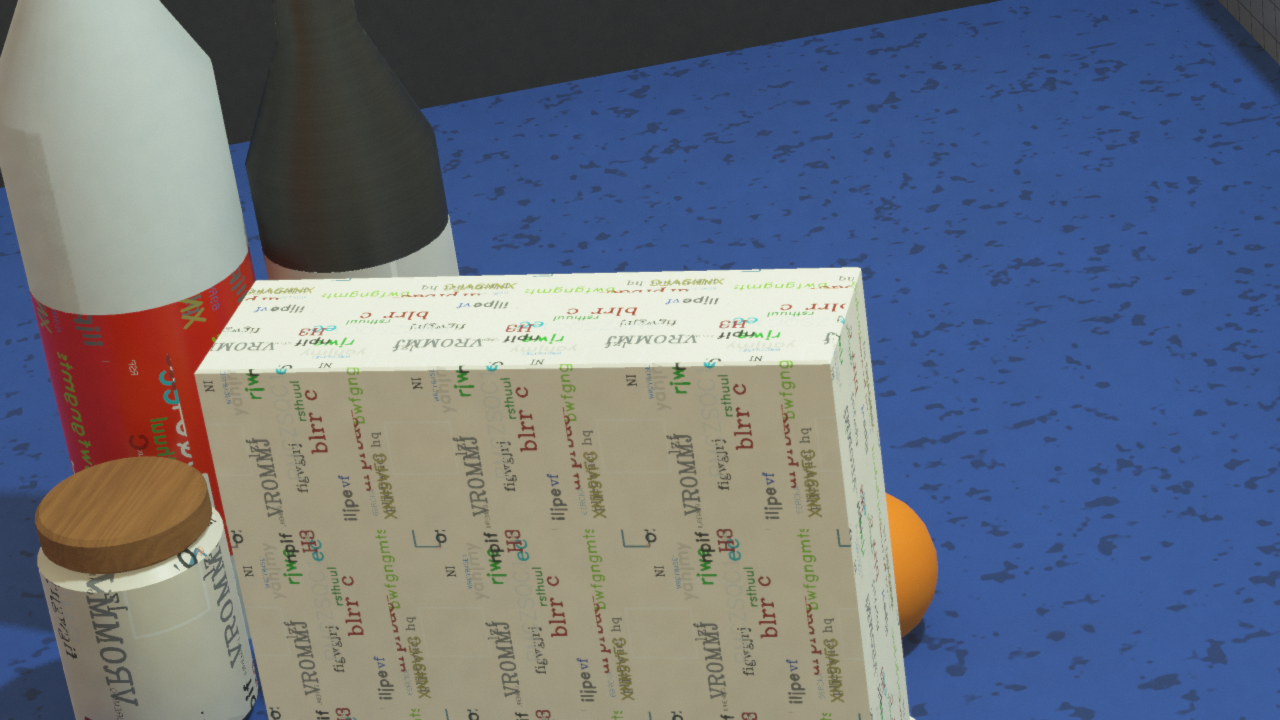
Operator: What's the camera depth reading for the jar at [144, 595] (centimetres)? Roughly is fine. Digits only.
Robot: 125
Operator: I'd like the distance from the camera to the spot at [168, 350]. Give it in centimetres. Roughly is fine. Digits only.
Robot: 129
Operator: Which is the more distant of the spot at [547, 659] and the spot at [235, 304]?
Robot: spot at [235, 304]
